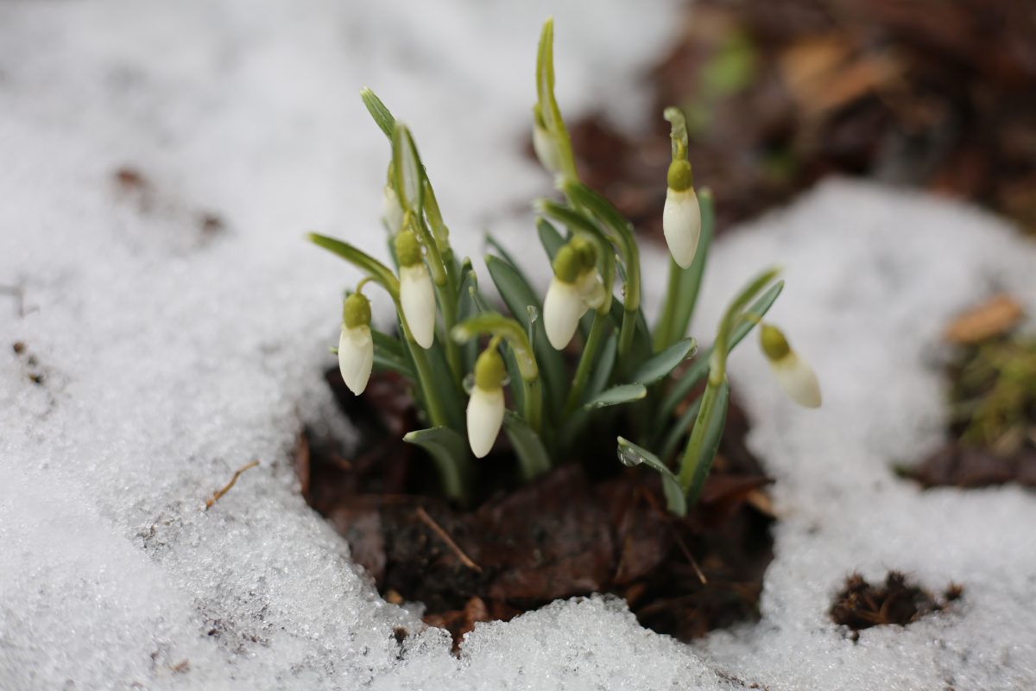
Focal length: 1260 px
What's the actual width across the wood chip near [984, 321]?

1.0 cm.

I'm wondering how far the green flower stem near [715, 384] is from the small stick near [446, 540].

7.5 cm.

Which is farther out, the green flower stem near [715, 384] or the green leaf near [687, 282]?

The green leaf.

